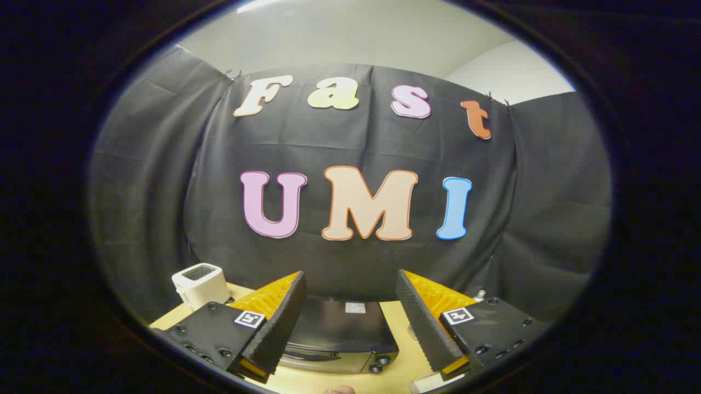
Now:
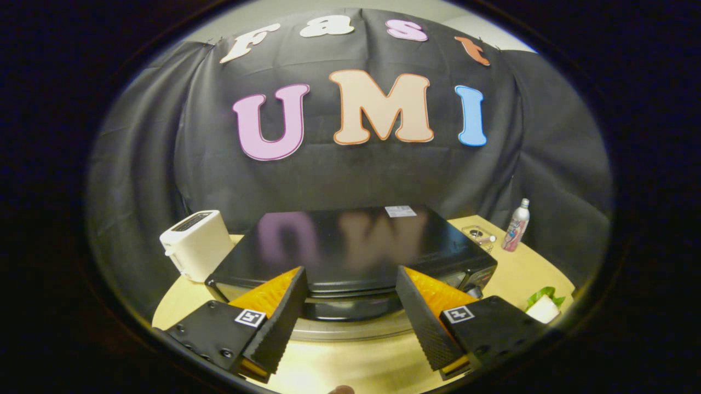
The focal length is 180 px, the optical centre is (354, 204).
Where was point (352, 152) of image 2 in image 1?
[337, 244]
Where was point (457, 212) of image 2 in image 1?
hidden
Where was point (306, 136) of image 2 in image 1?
[299, 226]
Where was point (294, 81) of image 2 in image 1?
[295, 168]
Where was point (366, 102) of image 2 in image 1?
[353, 203]
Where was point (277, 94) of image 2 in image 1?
[279, 178]
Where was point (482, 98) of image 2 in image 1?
[470, 187]
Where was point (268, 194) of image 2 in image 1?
[262, 263]
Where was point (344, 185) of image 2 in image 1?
[326, 269]
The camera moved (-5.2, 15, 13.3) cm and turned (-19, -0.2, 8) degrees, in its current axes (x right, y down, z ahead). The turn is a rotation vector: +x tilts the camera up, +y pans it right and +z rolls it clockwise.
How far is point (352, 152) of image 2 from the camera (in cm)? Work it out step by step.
Match in image 1: (337, 244)
Lens distortion: too large to triangulate
Estimated depth ≈ 56.6 cm
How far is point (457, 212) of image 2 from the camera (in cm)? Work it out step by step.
Match in image 1: hidden, so can't triangulate
Estimated depth ≈ 69.6 cm
